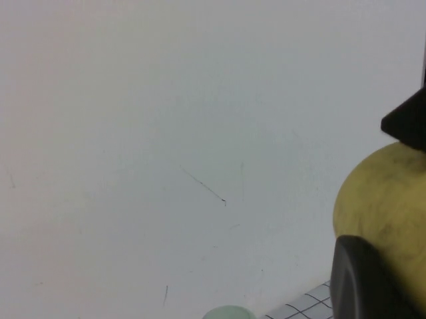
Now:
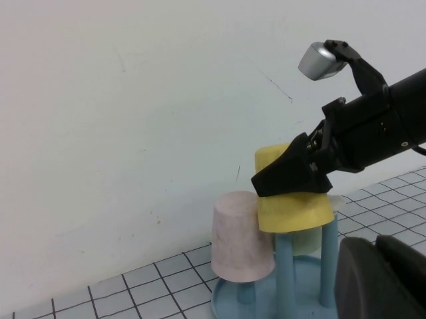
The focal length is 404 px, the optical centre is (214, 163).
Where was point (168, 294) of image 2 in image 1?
out of view
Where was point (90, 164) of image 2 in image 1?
out of view
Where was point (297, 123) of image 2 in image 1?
[233, 226]
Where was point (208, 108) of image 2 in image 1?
[126, 221]
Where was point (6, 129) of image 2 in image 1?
out of view
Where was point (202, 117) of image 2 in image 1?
[119, 232]
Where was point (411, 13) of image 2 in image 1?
[340, 107]
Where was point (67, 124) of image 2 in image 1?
out of view
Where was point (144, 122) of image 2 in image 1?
[41, 247]
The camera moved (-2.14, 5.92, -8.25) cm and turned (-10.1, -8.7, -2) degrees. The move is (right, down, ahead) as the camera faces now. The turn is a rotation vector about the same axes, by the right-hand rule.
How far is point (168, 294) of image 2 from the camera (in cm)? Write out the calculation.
Match in image 1: out of view, so can't triangulate
Depth: about 52.4 cm
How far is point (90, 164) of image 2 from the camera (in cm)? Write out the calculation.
Match in image 1: out of view, so can't triangulate
Depth: about 51.4 cm
